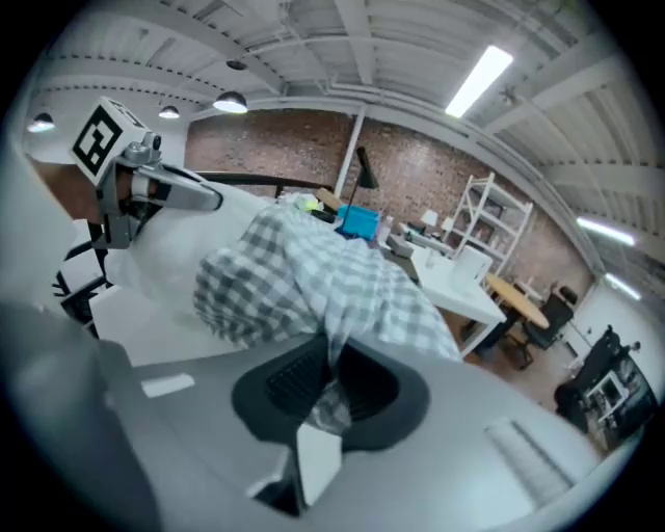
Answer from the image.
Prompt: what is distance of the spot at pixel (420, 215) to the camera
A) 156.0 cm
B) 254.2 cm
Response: B) 254.2 cm

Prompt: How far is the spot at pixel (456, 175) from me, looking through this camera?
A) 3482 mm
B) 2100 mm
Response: B) 2100 mm

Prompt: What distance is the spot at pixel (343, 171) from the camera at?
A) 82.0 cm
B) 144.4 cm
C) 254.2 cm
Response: C) 254.2 cm

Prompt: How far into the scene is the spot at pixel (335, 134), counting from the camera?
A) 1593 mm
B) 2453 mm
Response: B) 2453 mm

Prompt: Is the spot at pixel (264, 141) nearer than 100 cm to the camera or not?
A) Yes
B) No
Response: B) No

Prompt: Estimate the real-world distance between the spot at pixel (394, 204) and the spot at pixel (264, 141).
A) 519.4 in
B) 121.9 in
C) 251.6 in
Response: B) 121.9 in

